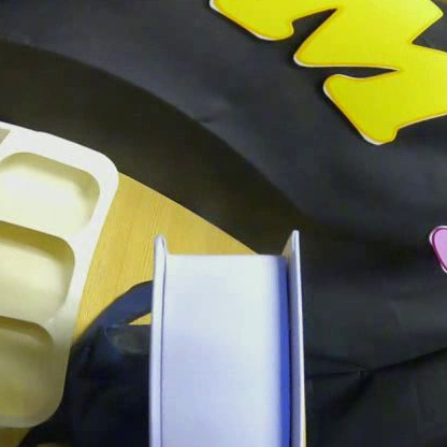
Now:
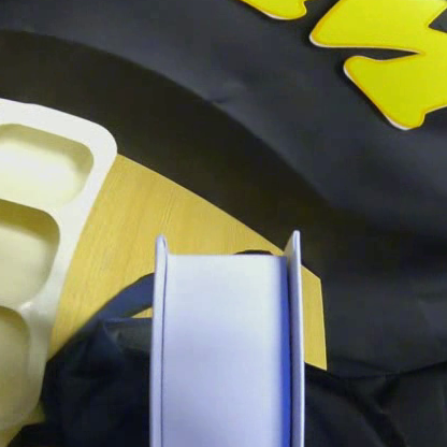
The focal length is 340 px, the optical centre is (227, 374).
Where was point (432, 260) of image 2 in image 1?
[403, 264]
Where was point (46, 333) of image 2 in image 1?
[66, 345]
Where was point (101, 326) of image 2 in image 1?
[102, 331]
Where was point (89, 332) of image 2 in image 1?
[91, 338]
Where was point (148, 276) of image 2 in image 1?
[143, 282]
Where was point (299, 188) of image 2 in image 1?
[277, 201]
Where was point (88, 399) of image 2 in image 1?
[93, 399]
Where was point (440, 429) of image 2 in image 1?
[413, 422]
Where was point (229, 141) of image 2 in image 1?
[213, 158]
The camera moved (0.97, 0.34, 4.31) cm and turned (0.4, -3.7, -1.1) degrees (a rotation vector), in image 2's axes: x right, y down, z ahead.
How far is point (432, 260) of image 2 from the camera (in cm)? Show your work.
In image 1: (403, 264)
Lens distortion: too large to triangulate
Estimated depth ≈ 50.5 cm
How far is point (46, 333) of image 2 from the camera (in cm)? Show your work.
In image 1: (66, 345)
Lens distortion: too large to triangulate
Estimated depth ≈ 17.7 cm
